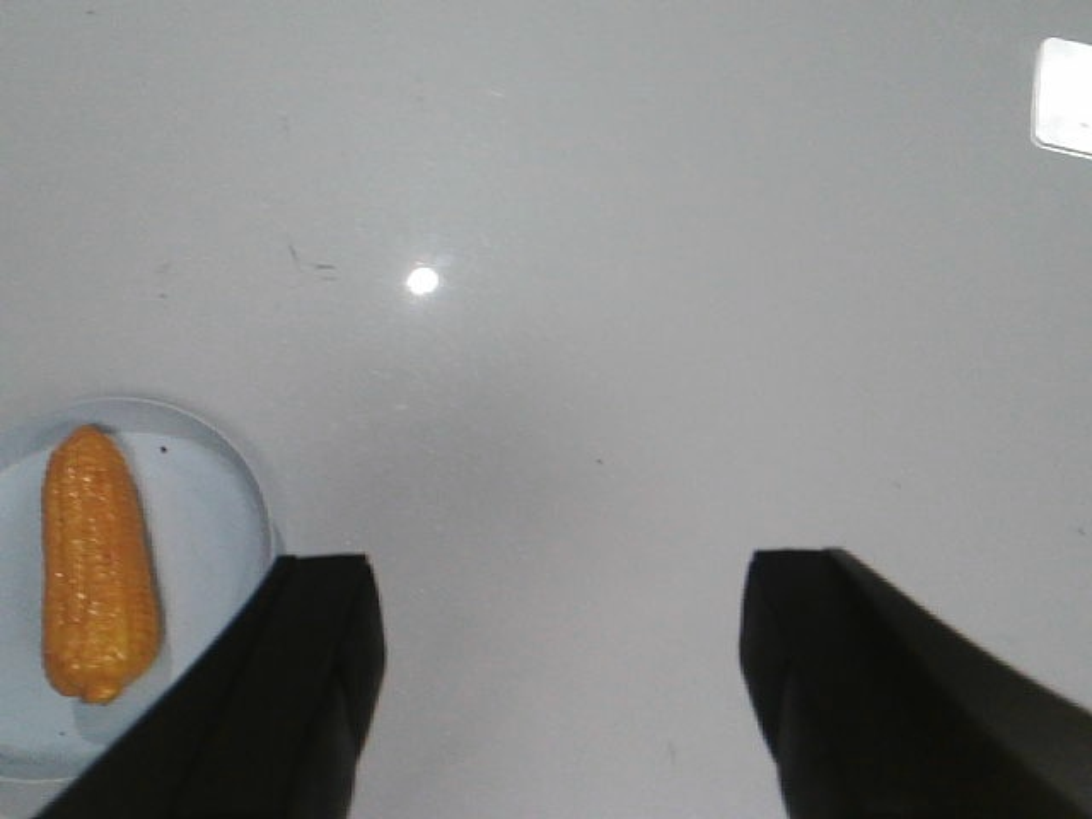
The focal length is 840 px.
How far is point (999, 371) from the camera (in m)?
0.483
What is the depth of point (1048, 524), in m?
0.451
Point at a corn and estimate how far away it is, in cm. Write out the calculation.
Pixel: (99, 606)
Edges: (101, 432), (101, 702)
Span in the image = 702 - 432 = 270 px
Physical span ≈ 13.0 cm
Depth = focal length * physical span / span in the image = 840 * 13.0 / 270 = 40.4 cm
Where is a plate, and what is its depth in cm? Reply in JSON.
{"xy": [210, 533], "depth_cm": 43.6}
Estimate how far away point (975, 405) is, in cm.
47.5
